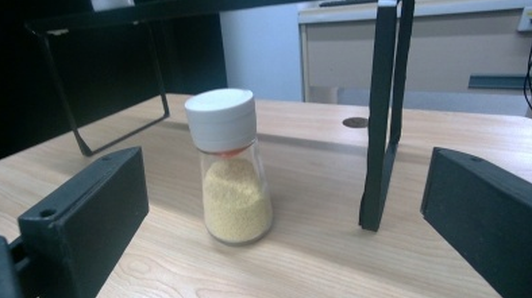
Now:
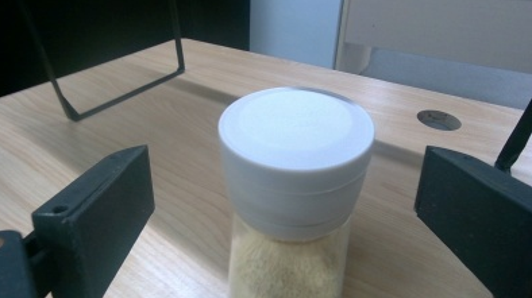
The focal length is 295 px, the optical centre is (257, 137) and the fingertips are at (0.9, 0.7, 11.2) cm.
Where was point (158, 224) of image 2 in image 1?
[157, 203]
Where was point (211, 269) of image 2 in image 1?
[194, 218]
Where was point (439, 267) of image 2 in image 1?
[340, 198]
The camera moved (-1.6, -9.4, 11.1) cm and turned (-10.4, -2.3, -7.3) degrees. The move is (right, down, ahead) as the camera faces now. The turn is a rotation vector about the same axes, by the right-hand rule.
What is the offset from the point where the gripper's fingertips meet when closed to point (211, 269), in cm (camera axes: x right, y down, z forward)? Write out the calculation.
Same point in image 1: (194, 218)
Lens distortion: small
Corrected for the turn = (194, 218) rotated by (10.4, 2.3, 7.3) degrees = (202, 155)
Parallax in y = 155 - 269 = -114 px
Pixels from centre = 155 - 137 = 18 px
Depth = (focal length * move down - pixels from centre * move ahead) / parallax = (295 * (-9.4) - 18 * 11.1) / (-114) = (-2773 - 199.8) / (-114) = -2972.8 / (-114) = 26.1 cm
Right of the camera = (x - centre x) * depth / focal length = (211 - 257) * 26.1 / 295 = -4.1 cm
Down from the camera = (y - centre y) * depth / focal length = (269 - 137) * 26.1 / 295 = 11.7 cm
From the fingertips = (right, down, depth) - fingertips = (-4.1, 11.7, 26.1) - (0.9, 0.7, 11.2) = (-5.0, 11.0, 14.9) cm
Would the fingertips close on that exact spot? no
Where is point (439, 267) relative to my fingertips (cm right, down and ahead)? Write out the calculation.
Same point in image 1: (340, 198)
Lens distortion: small
Corrected for the turn = (340, 198) rotated by (10.4, 2.3, 7.3) degrees = (346, 155)
Parallax in y = 155 - 267 = -112 px
Pixels from centre = 155 - 137 = 18 px
Depth = (focal length * move down - pixels from centre * move ahead) / parallax = (295 * (-9.4) - 18 * 11.1) / (-112) = (-2773 - 199.8) / (-112) = -2972.8 / (-112) = 26.5 cm
Right of the camera ~ 16.5 cm
Down from the camera ~ 11.9 cm
From the fingertips = (right, down, depth) - fingertips = (16.5, 11.9, 26.5) - (0.9, 0.7, 11.2) = (15.6, 11.2, 15.3) cm
Would the fingertips close on that exact spot? no
